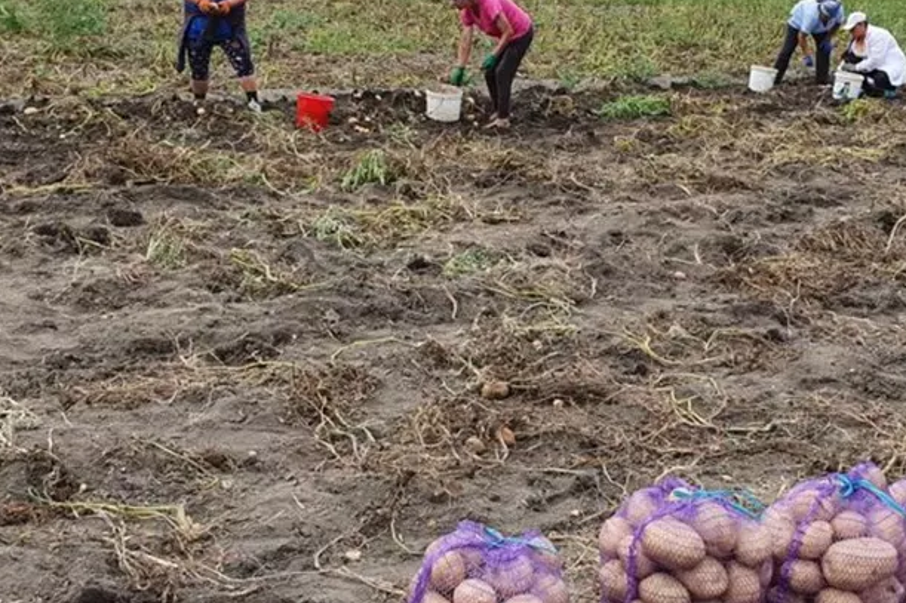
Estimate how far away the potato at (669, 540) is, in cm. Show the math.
Opposite edges: (641, 544), (705, 544)
Actual span ~ 12.9 cm
Apparent span = 705 - 641 = 64 px
Focal length ~ 1180 px
Depth = focal length * actual span / apparent span = 1180 * 12.9 / 64 = 237.8 cm
